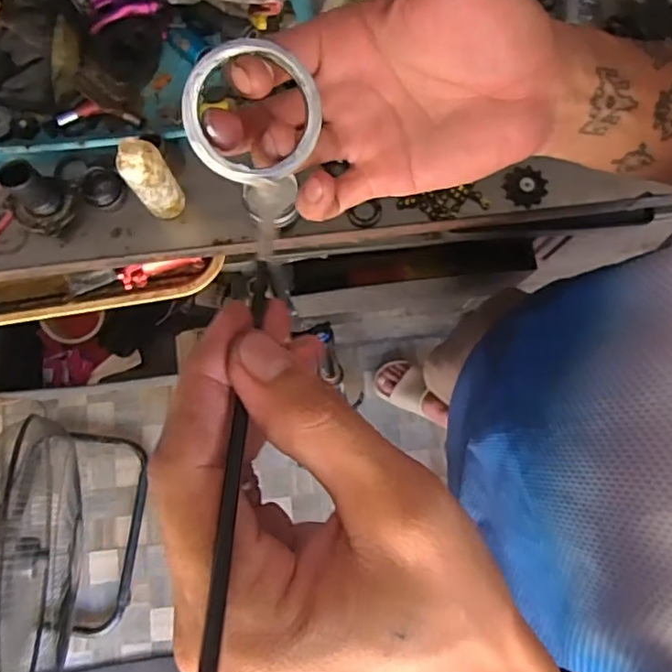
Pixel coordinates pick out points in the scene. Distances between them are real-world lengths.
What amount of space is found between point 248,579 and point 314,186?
0.17 meters

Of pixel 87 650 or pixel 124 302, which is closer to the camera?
pixel 124 302

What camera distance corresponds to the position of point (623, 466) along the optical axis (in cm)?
26.8

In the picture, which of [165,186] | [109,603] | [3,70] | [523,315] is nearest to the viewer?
[523,315]

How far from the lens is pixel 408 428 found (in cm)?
142.7

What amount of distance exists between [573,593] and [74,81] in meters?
0.61

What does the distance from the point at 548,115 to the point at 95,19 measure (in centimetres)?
51.8

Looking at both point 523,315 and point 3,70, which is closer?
point 523,315

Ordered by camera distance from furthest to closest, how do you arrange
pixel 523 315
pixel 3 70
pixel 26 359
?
pixel 26 359
pixel 3 70
pixel 523 315

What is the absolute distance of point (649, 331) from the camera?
27.5 cm

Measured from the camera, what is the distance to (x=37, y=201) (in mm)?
560

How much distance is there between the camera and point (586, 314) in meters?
0.35

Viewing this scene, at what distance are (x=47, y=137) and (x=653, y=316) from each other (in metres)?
0.59

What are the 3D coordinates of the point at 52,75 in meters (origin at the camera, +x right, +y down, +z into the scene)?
(-0.300, -0.277, 0.615)

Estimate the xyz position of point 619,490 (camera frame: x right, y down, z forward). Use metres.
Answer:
(0.124, 0.067, 0.268)

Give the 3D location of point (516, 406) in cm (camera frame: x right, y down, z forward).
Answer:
(11.3, 4.3, 37.7)

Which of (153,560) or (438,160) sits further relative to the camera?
(153,560)

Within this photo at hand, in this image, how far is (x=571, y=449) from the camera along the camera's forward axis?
308 millimetres

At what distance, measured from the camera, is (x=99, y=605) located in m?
1.36

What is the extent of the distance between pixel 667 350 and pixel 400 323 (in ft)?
3.38

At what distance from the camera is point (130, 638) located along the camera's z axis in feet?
4.43

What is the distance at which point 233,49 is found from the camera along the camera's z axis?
20.6 cm

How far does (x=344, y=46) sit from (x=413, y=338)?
125.0cm
